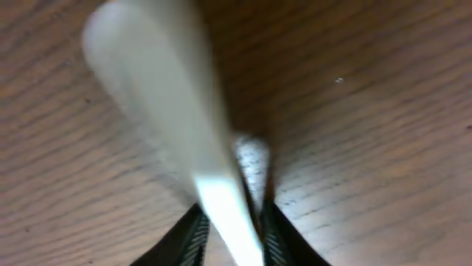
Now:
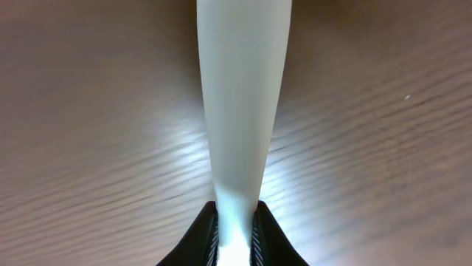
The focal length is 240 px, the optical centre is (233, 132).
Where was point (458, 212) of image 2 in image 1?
[421, 228]
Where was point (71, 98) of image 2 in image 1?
out of view
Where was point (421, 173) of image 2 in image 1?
[372, 184]
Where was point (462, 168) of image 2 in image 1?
[426, 176]
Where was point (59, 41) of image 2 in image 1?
out of view
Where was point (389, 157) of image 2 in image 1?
[327, 165]
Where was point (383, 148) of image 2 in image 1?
[317, 153]
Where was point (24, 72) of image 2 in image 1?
out of view
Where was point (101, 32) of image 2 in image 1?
out of view
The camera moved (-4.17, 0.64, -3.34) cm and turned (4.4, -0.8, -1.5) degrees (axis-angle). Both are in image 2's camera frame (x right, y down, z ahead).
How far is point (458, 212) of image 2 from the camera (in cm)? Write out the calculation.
Match in image 1: (421, 228)
Lens distortion: small
Without the rotation = (421, 228) rotated by (-4.4, 0.8, 1.5) degrees = (430, 257)
Parallax in y = 257 − 212 = 45 px
Pixels from centre = 257 − 132 = 125 px
Depth = (focal length × move down − pixels from centre × move ahead) / parallax = (240 × 0.64 − 125 × (-3.34)) / 45 = (153.6 − (-417.5)) / 45 = 571.1 / 45 = 12.7 cm
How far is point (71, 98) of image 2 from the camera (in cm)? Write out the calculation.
Match in image 1: out of view, so can't triangulate
Depth by eye ≈ 11.0 cm
